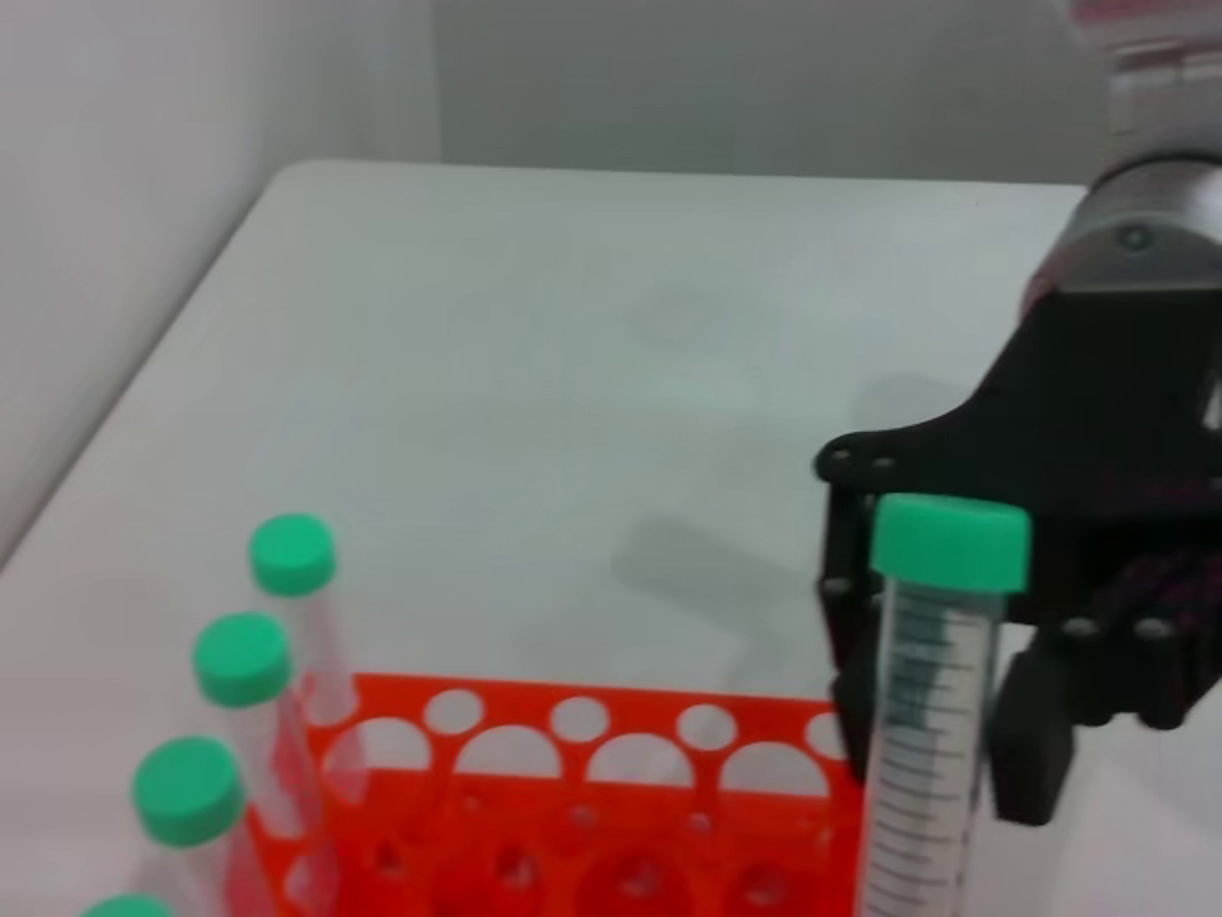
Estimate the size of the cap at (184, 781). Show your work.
Physical size: about 2.3 cm
Edge pixels: (171, 742), (205, 842)
Apparent size = sqrt((205 - 171)^2 + (842 - 742)^2) = 106 px
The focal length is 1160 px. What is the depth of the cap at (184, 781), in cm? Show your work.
Depth = focal length * physical size / apparent size = 1160 * 2.3 / 106 = 25.2 cm
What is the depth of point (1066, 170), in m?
1.060
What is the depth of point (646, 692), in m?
0.346
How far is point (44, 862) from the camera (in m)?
0.383
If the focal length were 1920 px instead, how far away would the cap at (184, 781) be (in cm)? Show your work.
Depth = focal length * physical size / apparent size = 1920 * 2.3 / 106 = 41.7 cm
